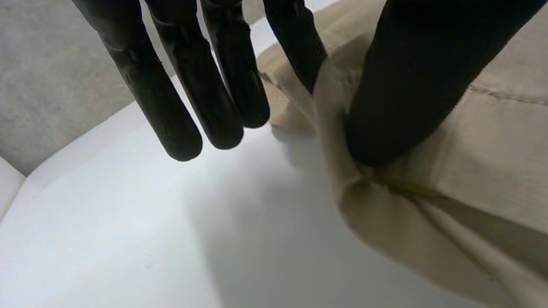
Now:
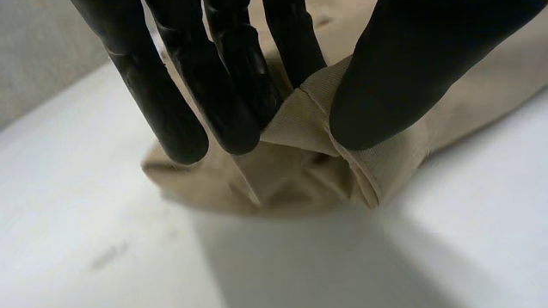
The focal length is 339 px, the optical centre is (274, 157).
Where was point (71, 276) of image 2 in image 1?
out of view
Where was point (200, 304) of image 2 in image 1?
out of view
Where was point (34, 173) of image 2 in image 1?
[94, 225]
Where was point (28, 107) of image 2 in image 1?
[77, 133]
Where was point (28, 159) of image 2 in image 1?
[83, 202]
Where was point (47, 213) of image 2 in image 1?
[124, 304]
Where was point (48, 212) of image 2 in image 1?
[126, 303]
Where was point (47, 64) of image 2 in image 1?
[99, 84]
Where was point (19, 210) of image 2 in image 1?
[79, 287]
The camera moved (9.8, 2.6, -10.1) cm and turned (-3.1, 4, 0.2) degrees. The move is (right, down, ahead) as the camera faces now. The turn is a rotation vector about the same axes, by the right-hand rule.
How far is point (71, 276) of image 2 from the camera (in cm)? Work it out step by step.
Same point in image 1: out of view, so can't triangulate
Depth ≈ 21.5 cm
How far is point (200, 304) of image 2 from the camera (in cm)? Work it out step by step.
Same point in image 1: out of view, so can't triangulate
Depth ≈ 16.4 cm
